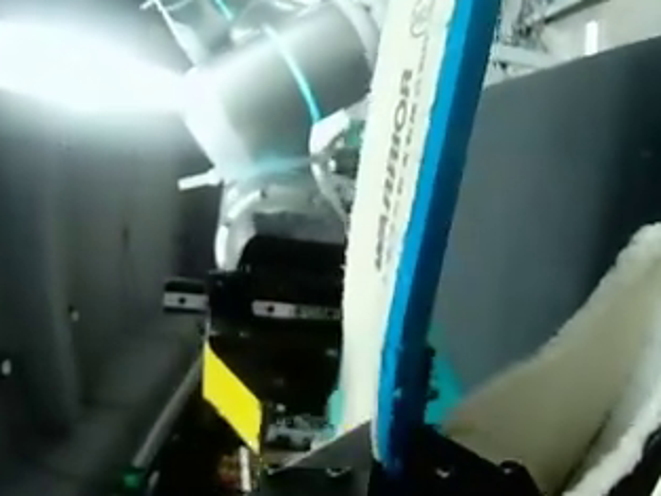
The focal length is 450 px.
depth from camera for the spot at pixel 501,334
40 centimeters.
Estimate the camera's range to the spot at pixel 463,72.
7 centimeters.
Let me know the depth of the spot at pixel 138,338.
446 centimeters.
Does the spot at pixel 138,340 appear closer to the camera than the spot at pixel 123,199 in this picture? Return a boolean.
False
how far away is the spot at pixel 123,199 from the spot at pixel 138,340
160 centimeters.
The spot at pixel 174,256 — depth?
497 centimeters.
What's the camera's distance to the spot at pixel 564,203?
30 centimeters.
how far the spot at pixel 501,334 from the spot at pixel 463,72
38 centimeters.
